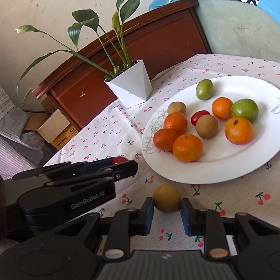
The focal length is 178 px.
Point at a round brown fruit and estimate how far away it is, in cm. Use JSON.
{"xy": [167, 198], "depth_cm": 13.6}
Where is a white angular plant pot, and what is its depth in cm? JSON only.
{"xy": [131, 82], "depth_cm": 33.8}
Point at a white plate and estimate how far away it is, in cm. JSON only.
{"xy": [266, 145], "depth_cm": 15.5}
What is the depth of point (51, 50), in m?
0.549
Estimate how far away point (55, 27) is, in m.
0.491
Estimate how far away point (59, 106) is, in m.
0.379
